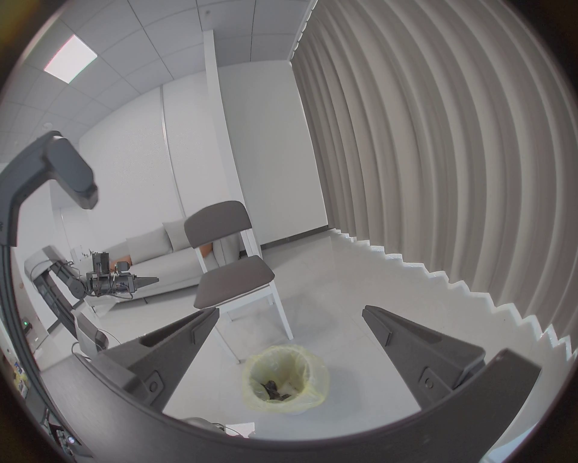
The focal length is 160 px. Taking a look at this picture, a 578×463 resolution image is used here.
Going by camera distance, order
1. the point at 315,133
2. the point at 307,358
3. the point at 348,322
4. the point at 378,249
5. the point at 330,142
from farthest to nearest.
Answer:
the point at 315,133, the point at 330,142, the point at 378,249, the point at 348,322, the point at 307,358

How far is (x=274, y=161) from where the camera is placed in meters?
2.098

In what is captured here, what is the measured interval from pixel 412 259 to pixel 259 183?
1.987 meters

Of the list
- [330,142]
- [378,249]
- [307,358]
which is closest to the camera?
[307,358]

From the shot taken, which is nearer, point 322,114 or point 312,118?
point 322,114

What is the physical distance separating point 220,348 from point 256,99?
2880 mm

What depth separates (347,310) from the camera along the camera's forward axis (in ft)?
2.877

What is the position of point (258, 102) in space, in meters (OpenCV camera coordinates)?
(-0.447, -1.886, 1.869)

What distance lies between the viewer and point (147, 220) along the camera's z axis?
1792 millimetres

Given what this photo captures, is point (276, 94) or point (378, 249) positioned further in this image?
point (276, 94)

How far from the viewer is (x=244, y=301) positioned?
65.8 cm

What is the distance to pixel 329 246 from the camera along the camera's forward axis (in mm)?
1897

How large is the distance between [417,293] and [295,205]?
1.835m

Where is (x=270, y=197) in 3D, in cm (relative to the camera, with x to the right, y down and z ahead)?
(-26.1, -48.1, 217.2)

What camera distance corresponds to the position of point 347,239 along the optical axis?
6.470 feet

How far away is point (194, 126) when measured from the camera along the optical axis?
1.696m

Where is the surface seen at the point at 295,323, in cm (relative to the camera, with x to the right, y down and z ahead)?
(4.1, 57.2, 89.8)

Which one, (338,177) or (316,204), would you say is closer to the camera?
(338,177)

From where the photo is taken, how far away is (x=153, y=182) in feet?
5.690

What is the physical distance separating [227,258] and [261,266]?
77.1 centimetres

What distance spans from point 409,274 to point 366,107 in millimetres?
1356

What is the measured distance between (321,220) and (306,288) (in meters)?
1.394

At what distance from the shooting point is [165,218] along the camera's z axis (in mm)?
1869
